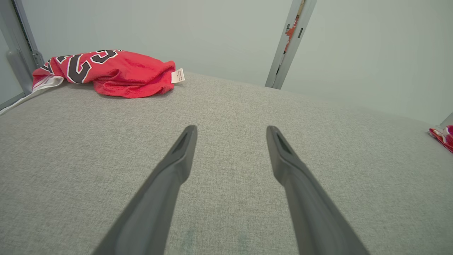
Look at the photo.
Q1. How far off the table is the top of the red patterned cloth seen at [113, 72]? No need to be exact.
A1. 4 cm

